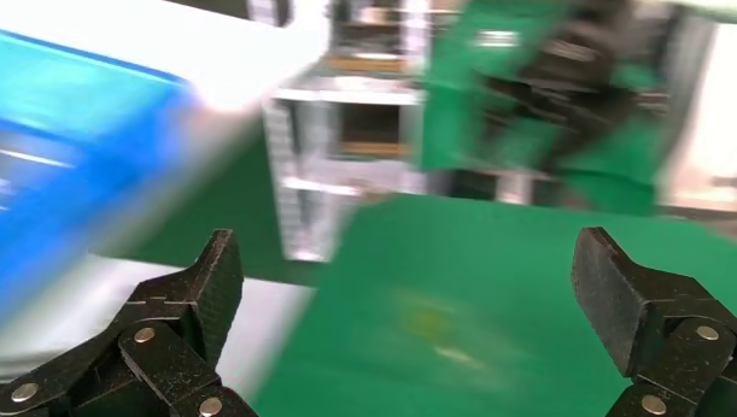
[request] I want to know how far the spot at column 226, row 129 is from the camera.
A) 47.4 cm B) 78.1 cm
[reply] A
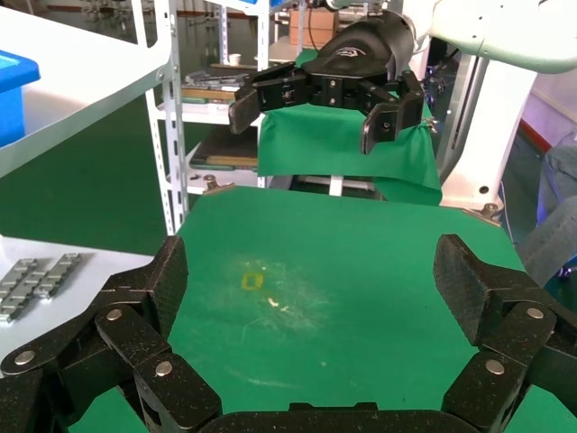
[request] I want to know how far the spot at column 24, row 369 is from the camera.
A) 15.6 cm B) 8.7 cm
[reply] B
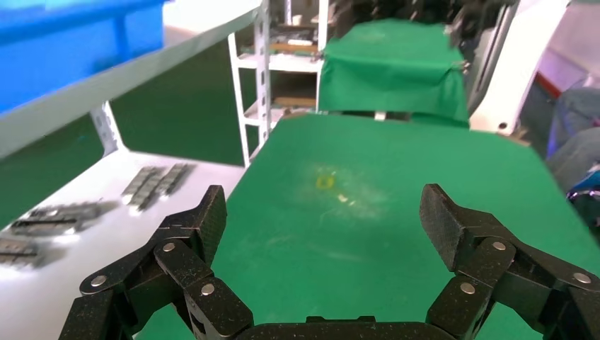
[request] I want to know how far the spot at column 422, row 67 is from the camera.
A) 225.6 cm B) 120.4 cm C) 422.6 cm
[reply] B
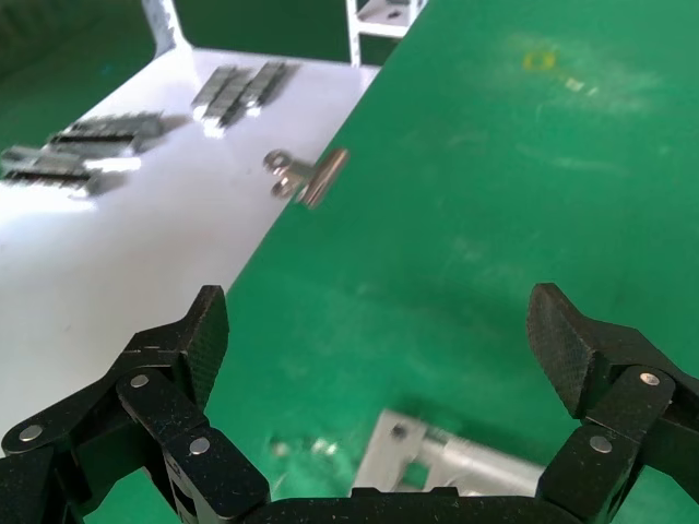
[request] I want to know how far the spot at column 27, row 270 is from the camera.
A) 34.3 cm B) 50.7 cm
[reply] B
